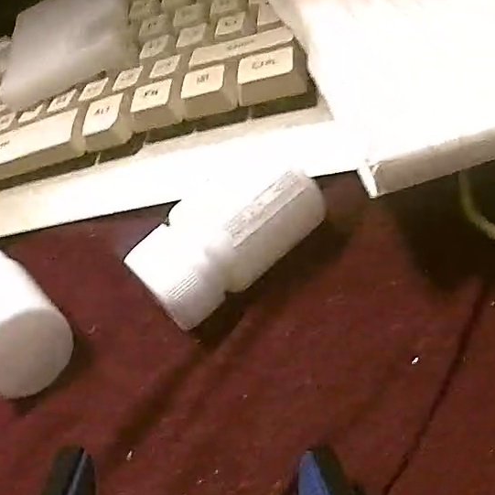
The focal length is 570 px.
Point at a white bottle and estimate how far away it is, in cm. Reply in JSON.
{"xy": [226, 234], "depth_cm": 15.8}
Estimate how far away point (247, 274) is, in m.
0.16
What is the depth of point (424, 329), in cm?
14.1
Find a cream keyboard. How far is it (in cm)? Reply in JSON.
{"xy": [215, 94], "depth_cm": 20.2}
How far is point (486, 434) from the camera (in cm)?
11.8
